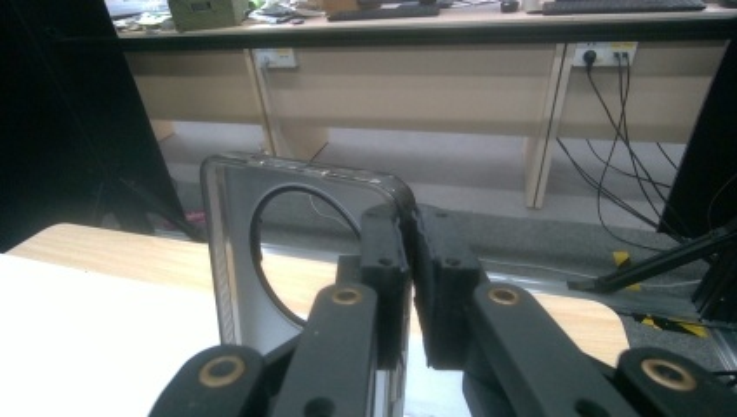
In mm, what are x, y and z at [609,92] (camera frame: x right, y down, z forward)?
(825, -398, 1285)

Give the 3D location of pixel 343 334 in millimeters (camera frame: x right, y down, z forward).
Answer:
(-4, 20, 61)

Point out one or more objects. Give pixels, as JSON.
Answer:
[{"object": "plate", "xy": [230, 261]}]

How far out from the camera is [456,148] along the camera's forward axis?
219.4cm

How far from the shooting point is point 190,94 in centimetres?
176.3

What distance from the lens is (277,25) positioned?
4.837ft

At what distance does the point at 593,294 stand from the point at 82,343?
1.300m

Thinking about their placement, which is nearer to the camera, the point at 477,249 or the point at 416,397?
the point at 416,397

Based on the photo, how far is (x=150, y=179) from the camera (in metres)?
1.422

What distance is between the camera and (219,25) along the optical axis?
152.8 cm

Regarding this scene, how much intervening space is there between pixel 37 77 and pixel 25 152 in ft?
0.782

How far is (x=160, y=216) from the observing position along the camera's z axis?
151.4cm

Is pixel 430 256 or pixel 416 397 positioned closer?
pixel 430 256

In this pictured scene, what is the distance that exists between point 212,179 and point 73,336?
0.379m

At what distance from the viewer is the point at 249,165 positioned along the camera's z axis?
12.0 centimetres

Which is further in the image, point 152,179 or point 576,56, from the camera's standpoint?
point 152,179

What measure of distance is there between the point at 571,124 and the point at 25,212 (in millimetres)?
1893

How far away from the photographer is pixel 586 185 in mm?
1777
